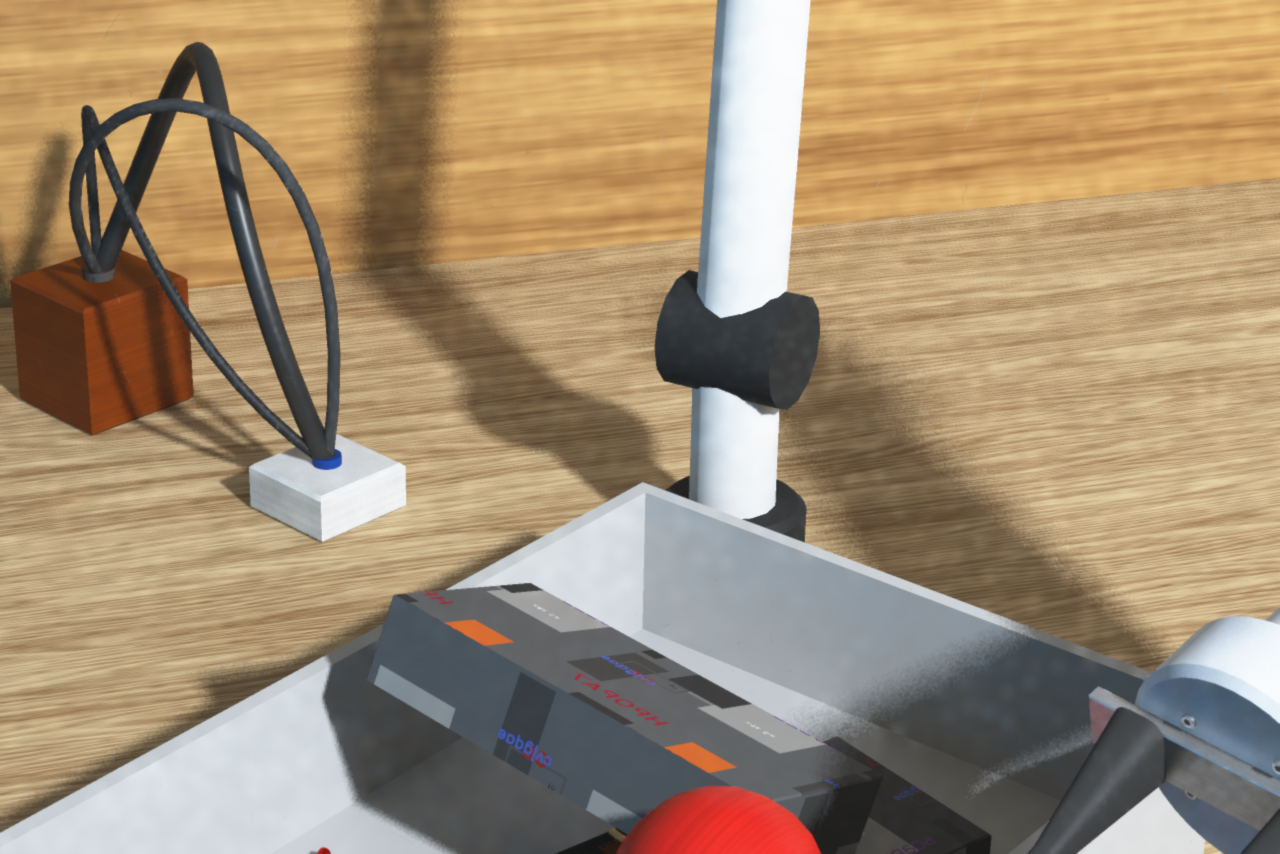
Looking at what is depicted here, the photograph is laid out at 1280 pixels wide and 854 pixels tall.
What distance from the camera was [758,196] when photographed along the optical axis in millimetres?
1310

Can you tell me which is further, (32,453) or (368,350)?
(368,350)

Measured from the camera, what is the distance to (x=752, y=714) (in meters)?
1.120

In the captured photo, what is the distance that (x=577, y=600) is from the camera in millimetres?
1291

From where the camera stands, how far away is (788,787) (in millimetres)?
1051

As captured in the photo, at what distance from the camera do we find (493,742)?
1093mm

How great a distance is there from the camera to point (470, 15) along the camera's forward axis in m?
1.691

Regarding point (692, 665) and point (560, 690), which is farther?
point (692, 665)

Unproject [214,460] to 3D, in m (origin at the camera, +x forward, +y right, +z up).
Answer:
(1.501, -0.224, -0.018)

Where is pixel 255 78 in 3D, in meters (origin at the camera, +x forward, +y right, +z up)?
(1.667, -0.225, 0.204)

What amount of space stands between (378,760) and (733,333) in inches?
10.62

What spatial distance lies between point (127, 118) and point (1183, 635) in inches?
22.12

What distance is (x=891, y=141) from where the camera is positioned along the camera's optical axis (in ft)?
5.953

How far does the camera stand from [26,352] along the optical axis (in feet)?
5.059

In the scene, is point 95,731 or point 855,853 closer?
point 855,853

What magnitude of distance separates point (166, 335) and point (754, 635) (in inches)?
16.45

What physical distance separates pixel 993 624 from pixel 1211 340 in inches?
20.31
